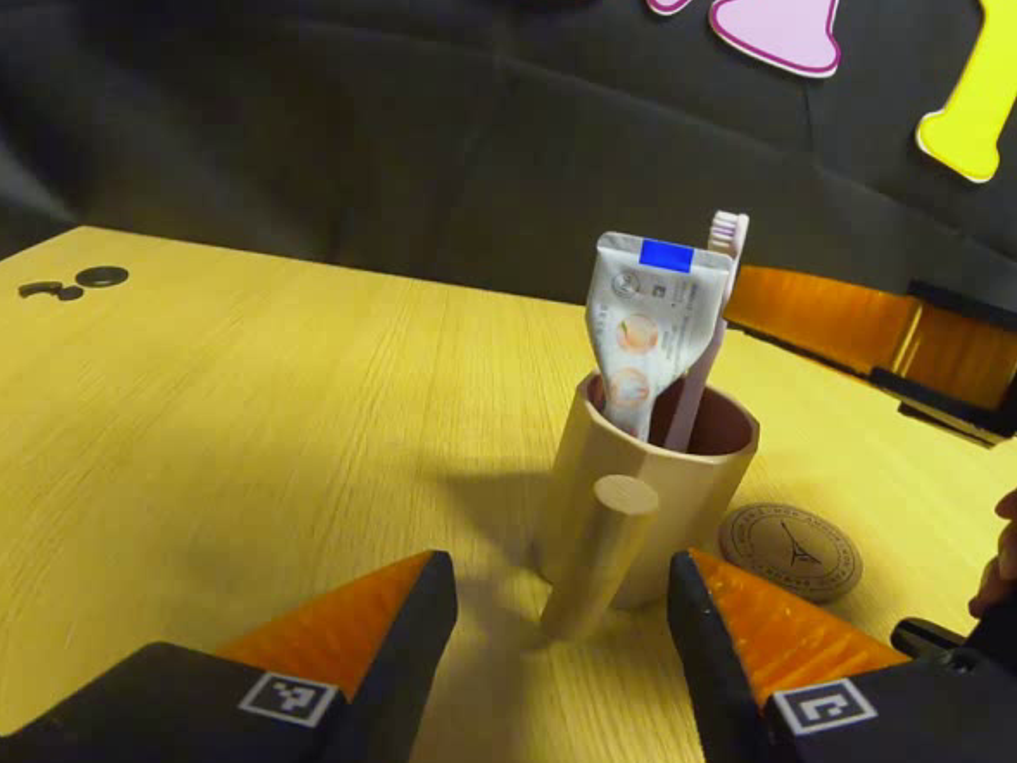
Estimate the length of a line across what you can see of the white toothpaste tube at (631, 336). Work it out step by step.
True size ≈ 4.1 cm
Opposite edges: (589, 328), (703, 351)
Apparent size = √((703 − 589)² + (351 − 328)²) = 116 px
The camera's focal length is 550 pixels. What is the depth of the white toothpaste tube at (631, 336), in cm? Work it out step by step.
Distance from the camera = focal length × true size / apparent size = 550 × 4.1 / 116 = 19.4 cm
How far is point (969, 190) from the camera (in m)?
0.56
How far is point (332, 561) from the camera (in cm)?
19.8
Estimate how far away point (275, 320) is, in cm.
38.9
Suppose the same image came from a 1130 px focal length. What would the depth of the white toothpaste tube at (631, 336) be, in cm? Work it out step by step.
Distance from the camera = focal length × true size / apparent size = 1130 × 4.1 / 116 = 39.9 cm
